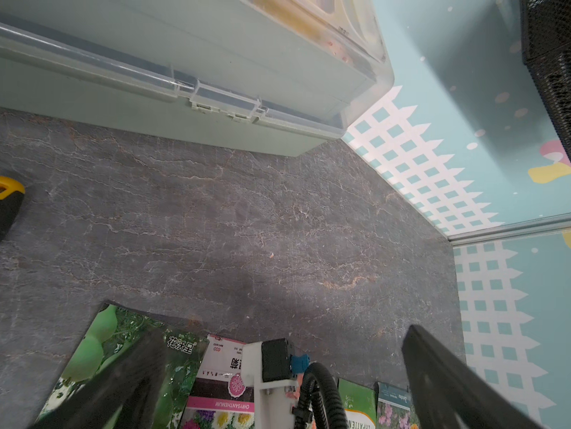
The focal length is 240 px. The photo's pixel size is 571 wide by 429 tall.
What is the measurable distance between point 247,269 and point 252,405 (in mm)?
156

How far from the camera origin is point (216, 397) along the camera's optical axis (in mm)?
283

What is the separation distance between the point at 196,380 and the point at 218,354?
3.2 cm

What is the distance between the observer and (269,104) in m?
0.30

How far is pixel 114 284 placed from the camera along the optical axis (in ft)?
0.82

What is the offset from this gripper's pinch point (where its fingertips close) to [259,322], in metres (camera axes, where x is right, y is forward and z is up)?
(-0.035, 0.244, -0.094)

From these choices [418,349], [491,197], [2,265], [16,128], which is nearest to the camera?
[418,349]

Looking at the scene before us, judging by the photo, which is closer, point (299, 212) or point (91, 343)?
point (91, 343)

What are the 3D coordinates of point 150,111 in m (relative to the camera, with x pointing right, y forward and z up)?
(-0.144, 0.251, 0.103)

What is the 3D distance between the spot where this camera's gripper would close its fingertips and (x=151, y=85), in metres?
0.22

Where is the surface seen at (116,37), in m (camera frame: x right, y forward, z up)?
(-0.139, 0.191, 0.136)

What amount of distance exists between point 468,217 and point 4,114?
1.05 metres

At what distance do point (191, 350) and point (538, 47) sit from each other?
20.36 inches

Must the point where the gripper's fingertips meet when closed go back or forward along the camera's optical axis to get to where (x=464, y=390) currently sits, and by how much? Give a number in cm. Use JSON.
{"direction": "back", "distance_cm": 3.1}

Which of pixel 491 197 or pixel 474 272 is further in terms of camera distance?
pixel 474 272

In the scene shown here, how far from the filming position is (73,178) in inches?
9.85

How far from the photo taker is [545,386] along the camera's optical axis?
0.61 meters

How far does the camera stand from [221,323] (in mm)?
308

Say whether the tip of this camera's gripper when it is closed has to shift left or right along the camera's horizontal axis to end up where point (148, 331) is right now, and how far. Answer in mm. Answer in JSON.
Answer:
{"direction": "left", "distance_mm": 147}

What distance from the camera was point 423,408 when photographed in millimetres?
85

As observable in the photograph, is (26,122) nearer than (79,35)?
No

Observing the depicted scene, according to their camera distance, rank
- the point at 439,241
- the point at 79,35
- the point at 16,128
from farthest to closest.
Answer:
the point at 439,241 → the point at 16,128 → the point at 79,35

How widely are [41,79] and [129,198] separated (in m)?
0.12

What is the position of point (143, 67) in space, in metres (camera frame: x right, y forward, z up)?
(-0.126, 0.208, 0.122)

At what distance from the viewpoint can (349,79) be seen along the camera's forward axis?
294 millimetres

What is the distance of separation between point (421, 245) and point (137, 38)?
2.505 ft

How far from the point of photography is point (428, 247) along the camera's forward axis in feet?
2.41
